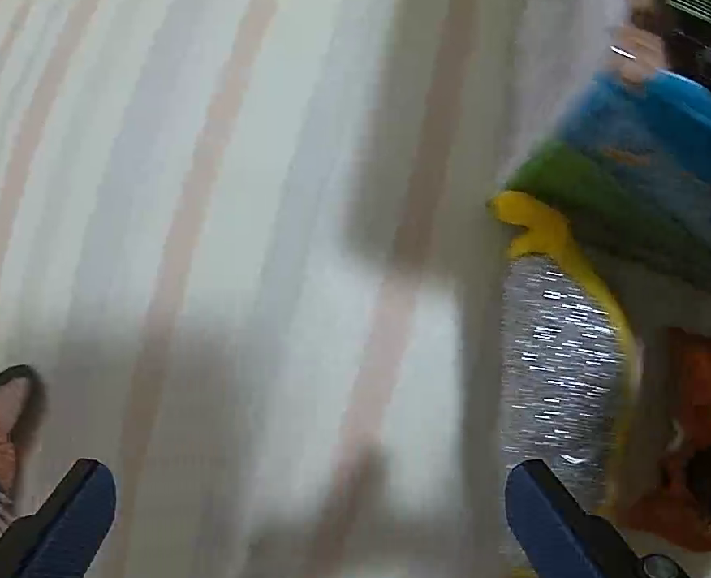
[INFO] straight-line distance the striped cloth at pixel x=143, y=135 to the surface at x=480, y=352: 0.184 m
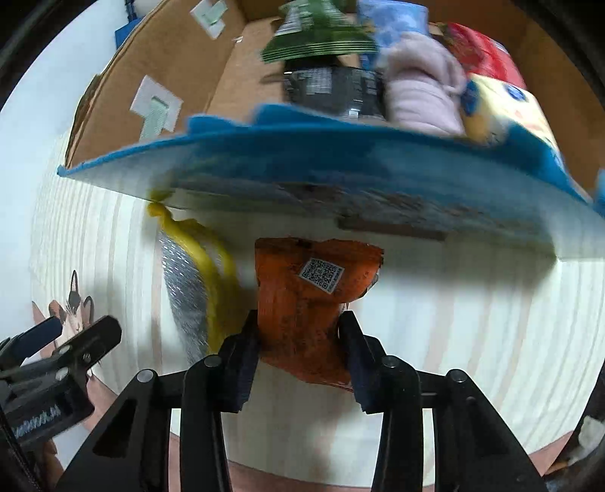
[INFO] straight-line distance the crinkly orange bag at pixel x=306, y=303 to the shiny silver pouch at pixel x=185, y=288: 0.077 m
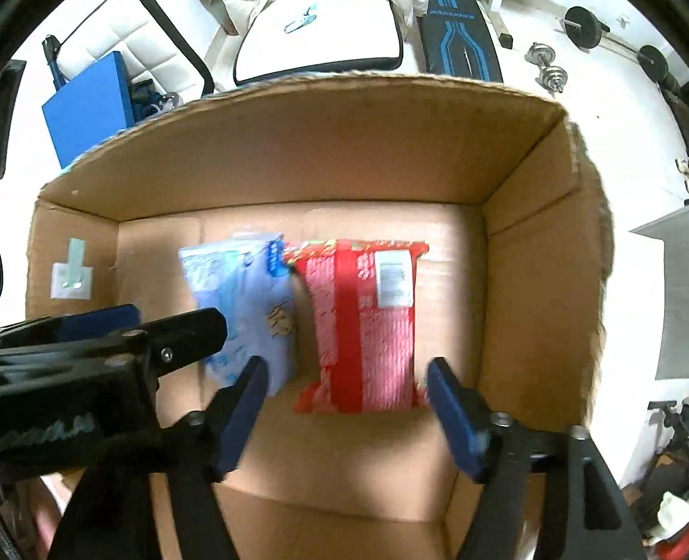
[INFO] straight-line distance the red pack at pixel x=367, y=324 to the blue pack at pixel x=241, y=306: 0.069 m
